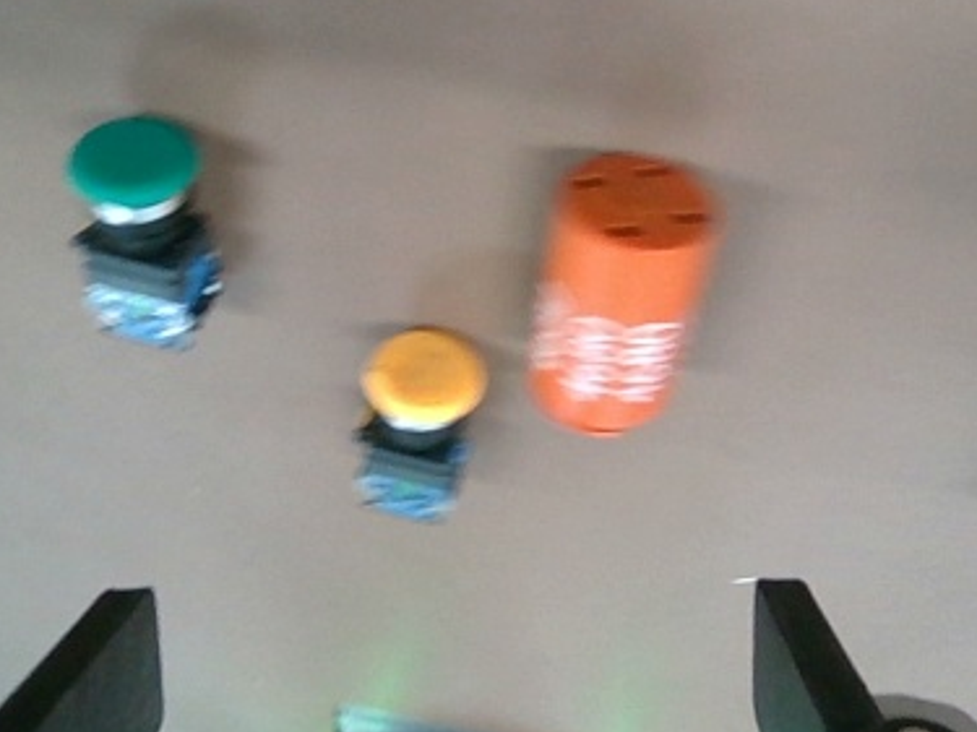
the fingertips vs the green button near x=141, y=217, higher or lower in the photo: lower
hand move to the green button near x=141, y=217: left: 108 millimetres, then up: 51 millimetres, then forward: 151 millimetres
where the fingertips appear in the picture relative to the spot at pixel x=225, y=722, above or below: above
